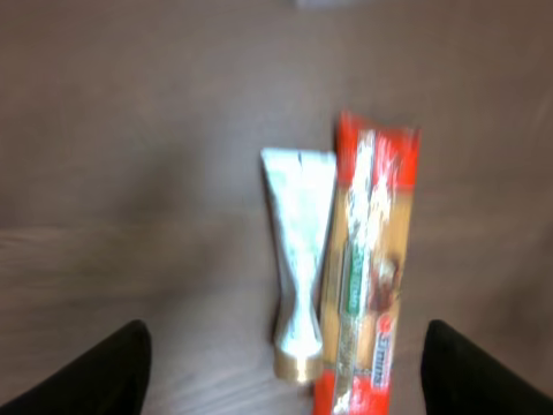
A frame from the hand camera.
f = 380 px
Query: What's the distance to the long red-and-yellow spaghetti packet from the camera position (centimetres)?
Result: 34.4
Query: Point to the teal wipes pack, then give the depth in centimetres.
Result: No teal wipes pack in view.
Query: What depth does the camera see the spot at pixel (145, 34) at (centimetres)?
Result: 31.9
